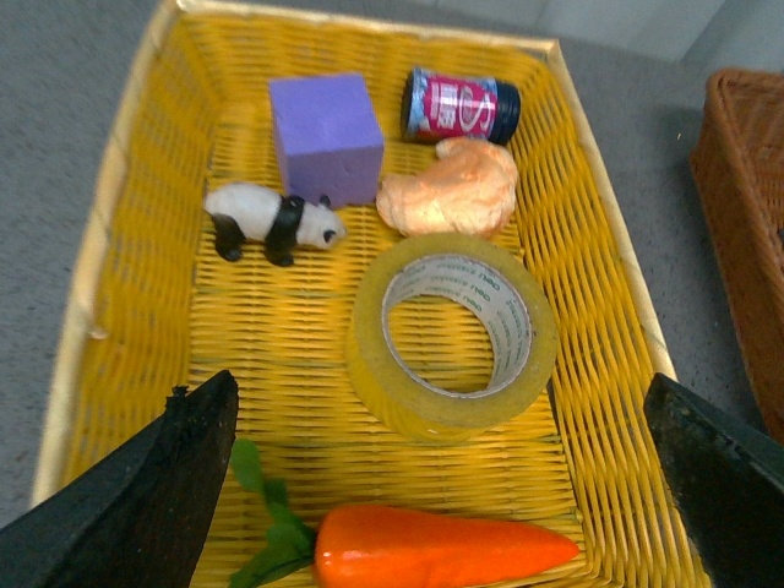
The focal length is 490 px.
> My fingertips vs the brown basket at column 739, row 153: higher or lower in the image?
Lower
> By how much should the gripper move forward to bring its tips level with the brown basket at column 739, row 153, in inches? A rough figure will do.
11 inches
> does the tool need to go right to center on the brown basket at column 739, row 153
Yes
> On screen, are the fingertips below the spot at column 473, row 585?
No
